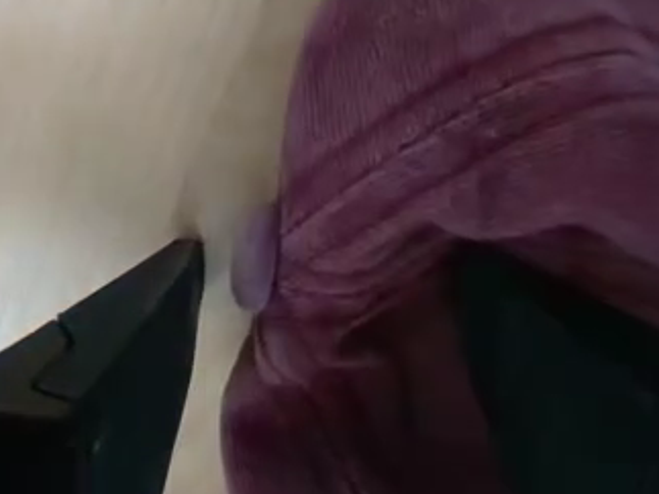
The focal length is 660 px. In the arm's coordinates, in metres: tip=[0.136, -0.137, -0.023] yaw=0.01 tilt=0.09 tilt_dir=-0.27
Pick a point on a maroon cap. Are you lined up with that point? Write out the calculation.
Maroon cap: at (606, 66)
Spot straight below the gripper: (305, 266)
Error right in the image: about 0.029 m
Error up in the image: about 0.039 m
Image right, in the arm's axes = (cos(yaw), sin(yaw)) = (cos(0.01), sin(0.01)) = (1.000, 0.010)
Image up, in the arm's axes = (-sin(yaw), cos(yaw)) = (-0.010, 1.000)
Move = error right * image right + error up * image up = 0.029 * (1.000, 0.010) + 0.039 * (-0.010, 1.000) = (0.029, 0.039) m
Goal = tip + move = (0.136, -0.137) + (0.029, 0.039) = (0.165, -0.098) m
Distance to move = sqrt(0.029^2 + 0.039^2) = 0.049 m
Lined up (within 0.02 m)? 0.049 >= 0.02, so no
